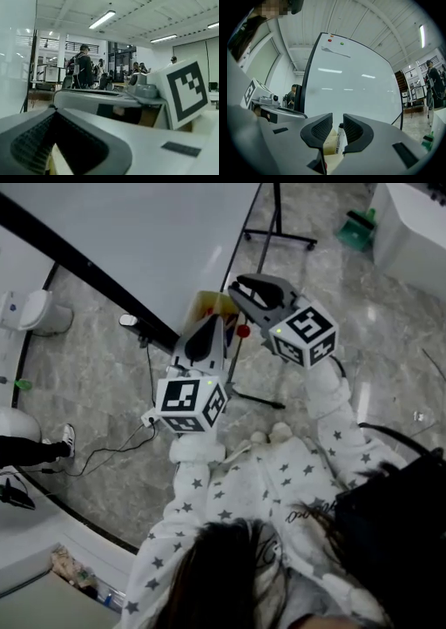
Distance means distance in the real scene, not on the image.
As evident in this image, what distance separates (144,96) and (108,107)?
49 millimetres

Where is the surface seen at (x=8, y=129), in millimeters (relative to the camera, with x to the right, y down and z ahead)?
(-57, 31, 57)

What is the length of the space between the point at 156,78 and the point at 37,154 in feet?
0.507

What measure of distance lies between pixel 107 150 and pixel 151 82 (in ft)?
0.441

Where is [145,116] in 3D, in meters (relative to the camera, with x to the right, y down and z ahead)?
(0.043, 0.034, 0.158)

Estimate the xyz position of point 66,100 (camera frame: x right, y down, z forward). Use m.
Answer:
(-0.052, 0.019, 0.149)

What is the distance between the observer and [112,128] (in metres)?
0.086

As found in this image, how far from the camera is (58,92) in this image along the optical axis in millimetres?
149

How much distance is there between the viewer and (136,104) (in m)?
0.153

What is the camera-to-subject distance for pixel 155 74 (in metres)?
0.167

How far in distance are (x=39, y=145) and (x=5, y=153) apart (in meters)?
0.042

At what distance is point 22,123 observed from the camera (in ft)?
0.225

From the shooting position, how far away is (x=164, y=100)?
5.87 inches

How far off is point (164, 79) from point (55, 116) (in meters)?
0.124

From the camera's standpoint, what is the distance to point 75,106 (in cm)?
14.9

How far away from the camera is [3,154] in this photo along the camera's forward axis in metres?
0.041

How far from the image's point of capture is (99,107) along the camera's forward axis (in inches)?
5.84
